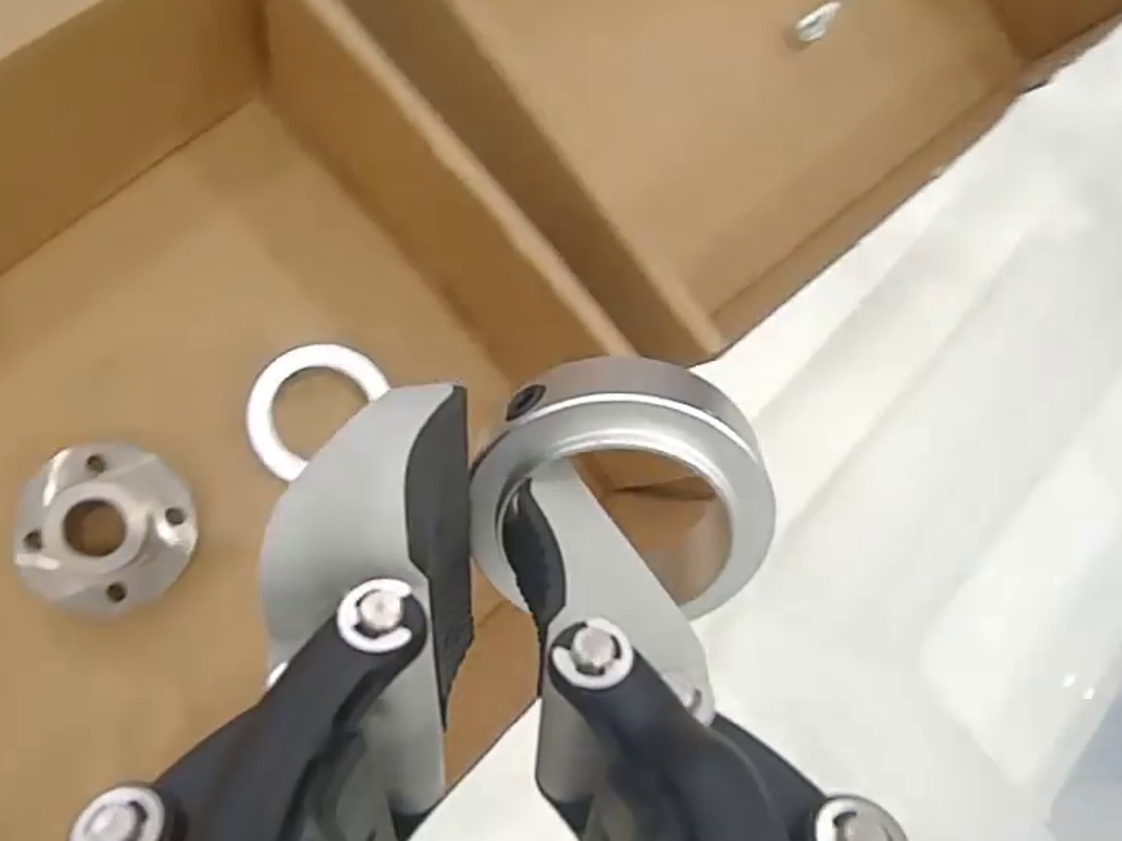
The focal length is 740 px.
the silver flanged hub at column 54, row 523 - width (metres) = 0.06
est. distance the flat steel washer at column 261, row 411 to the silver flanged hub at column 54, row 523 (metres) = 0.07
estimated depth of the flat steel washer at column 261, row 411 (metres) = 0.25
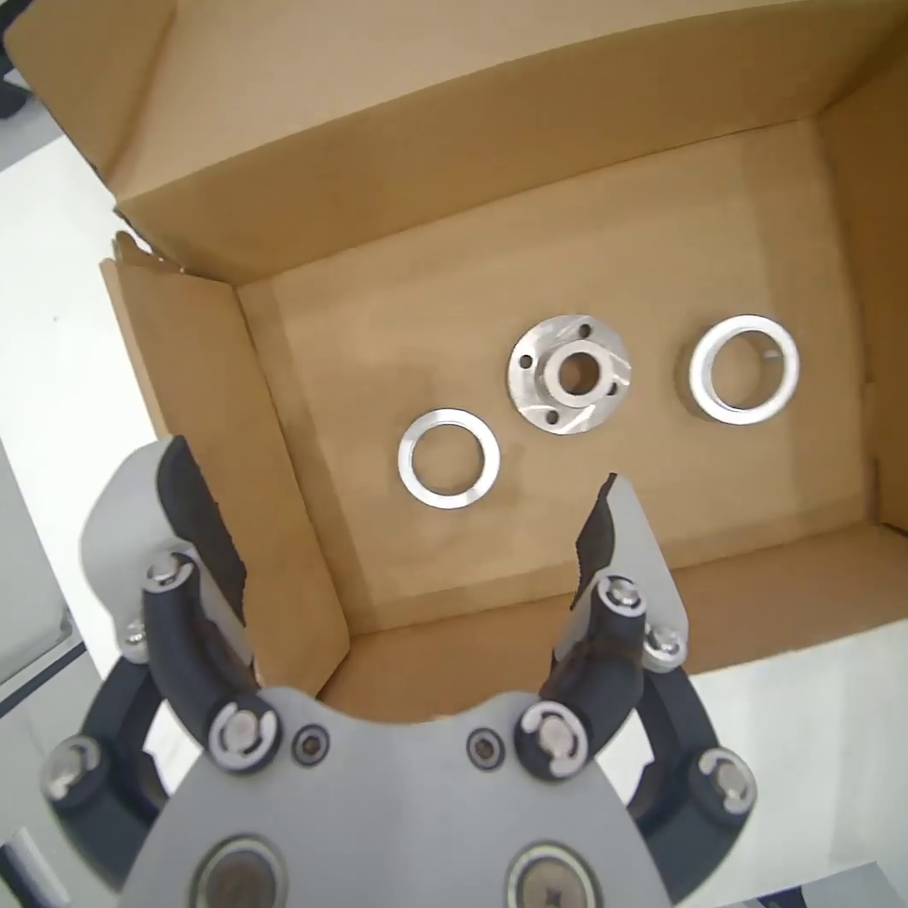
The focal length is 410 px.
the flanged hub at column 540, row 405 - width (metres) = 0.06
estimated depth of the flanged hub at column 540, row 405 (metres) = 0.20
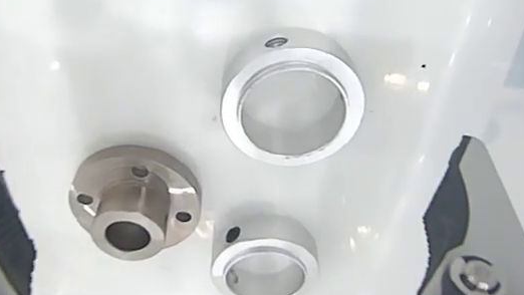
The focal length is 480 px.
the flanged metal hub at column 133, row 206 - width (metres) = 0.05
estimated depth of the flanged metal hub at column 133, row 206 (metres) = 0.18
